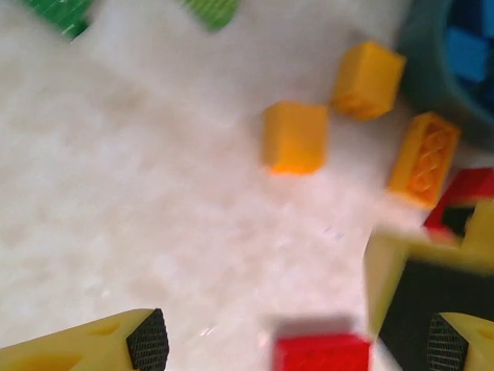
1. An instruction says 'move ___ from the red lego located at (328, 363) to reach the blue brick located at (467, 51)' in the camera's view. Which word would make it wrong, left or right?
left
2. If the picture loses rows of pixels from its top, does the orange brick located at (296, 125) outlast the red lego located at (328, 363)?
no
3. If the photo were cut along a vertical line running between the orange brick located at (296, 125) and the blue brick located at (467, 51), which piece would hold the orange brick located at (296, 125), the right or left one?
left
